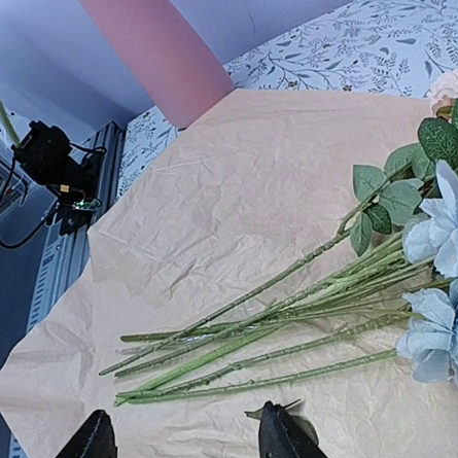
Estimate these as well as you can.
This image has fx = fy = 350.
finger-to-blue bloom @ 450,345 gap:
6.0 in.
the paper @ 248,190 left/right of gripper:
Right.
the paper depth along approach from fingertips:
11.0 in.
